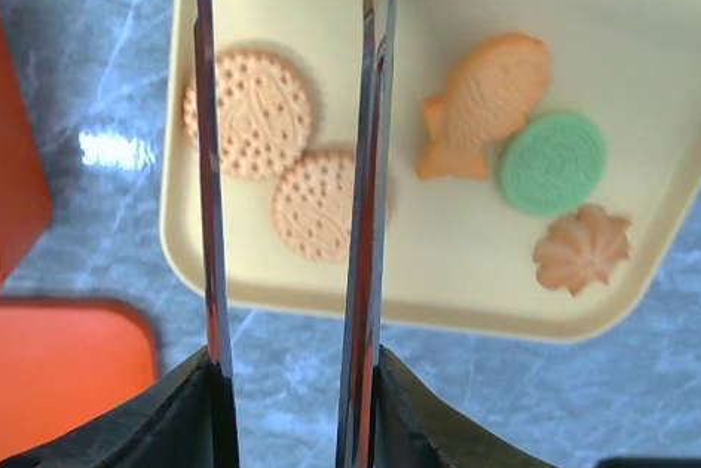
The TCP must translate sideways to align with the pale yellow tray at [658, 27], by 13.5 centimeters right.
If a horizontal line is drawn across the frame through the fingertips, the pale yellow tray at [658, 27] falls above it.
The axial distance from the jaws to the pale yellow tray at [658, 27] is 13.7 centimeters.
